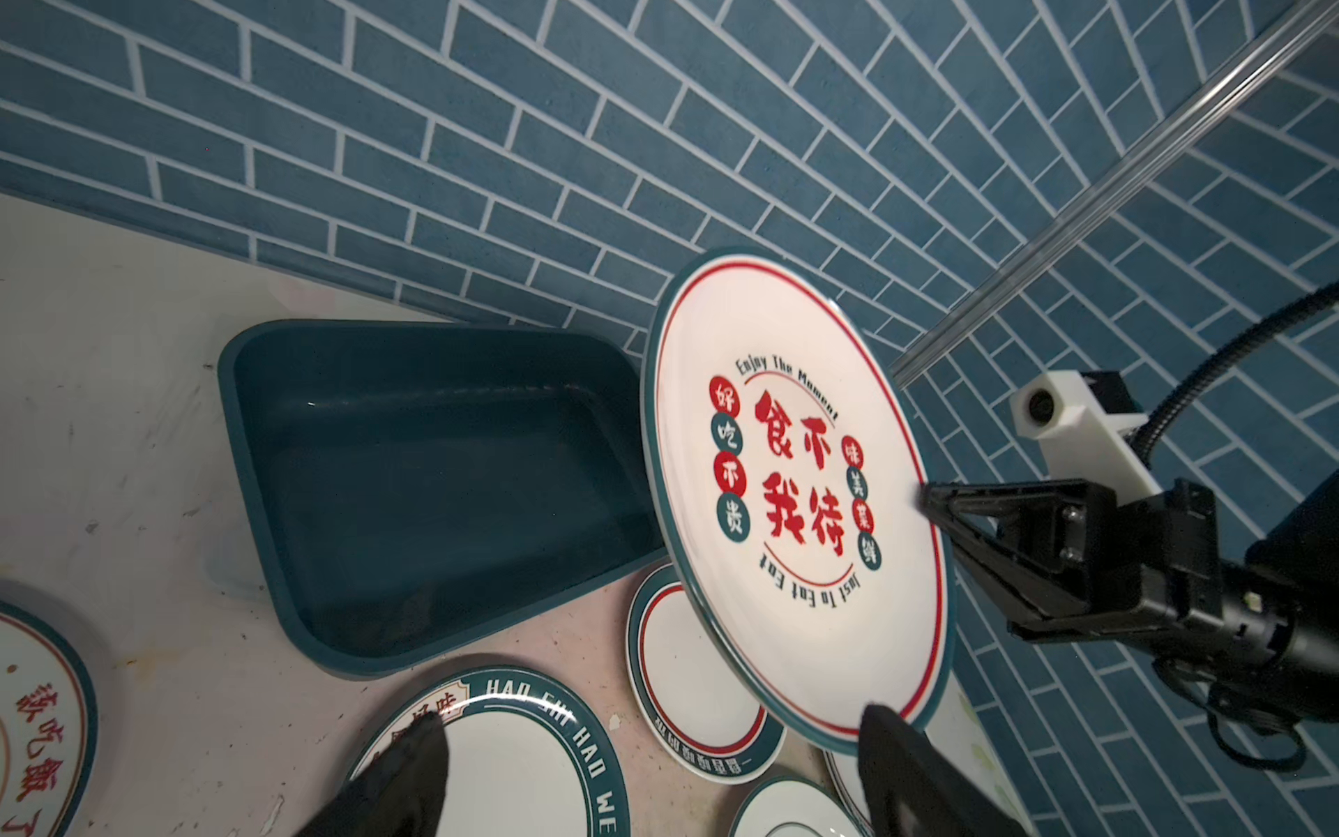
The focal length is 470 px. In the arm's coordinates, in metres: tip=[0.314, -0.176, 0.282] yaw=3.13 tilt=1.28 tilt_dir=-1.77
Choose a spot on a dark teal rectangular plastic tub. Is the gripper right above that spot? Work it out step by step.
Dark teal rectangular plastic tub: at (439, 451)
Spot straight below the gripper: below the image
Error right in the image: about -0.052 m
Error up in the image: about 0.261 m
Image right, in the arm's axes = (cos(yaw), sin(yaw)) = (cos(3.13), sin(3.13)) = (-1.000, 0.012)
Image up, in the arm's axes = (-sin(yaw), cos(yaw)) = (-0.012, -1.000)
Move = error right * image right + error up * image up = -0.052 * (-1.000, 0.012) + 0.261 * (-0.012, -1.000) = (0.049, -0.262) m
Target = tip + move = (0.314, -0.176) + (0.049, -0.262) = (0.363, -0.438) m
Length of the move = sqrt(0.049^2 + (-0.262)^2) = 0.267 m
Lined up (within 0.02 m)? 0.267 >= 0.02, so no
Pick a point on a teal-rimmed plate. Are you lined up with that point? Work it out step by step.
Teal-rimmed plate: at (783, 457)
Spot straight below the gripper: below the image
Error right in the image: about 0.075 m
Error up in the image: about 0.113 m
Image right, in the arm's axes = (cos(yaw), sin(yaw)) = (cos(3.13), sin(3.13)) = (-1.000, 0.012)
Image up, in the arm's axes = (-sin(yaw), cos(yaw)) = (-0.012, -1.000)
Move = error right * image right + error up * image up = 0.075 * (-1.000, 0.012) + 0.113 * (-0.012, -1.000) = (-0.076, -0.112) m
Target = tip + move = (0.314, -0.176) + (-0.076, -0.112) = (0.238, -0.288) m
Length of the move = sqrt((-0.076)^2 + (-0.112)^2) = 0.135 m
Lined up (within 0.02 m)? 0.135 >= 0.02, so no
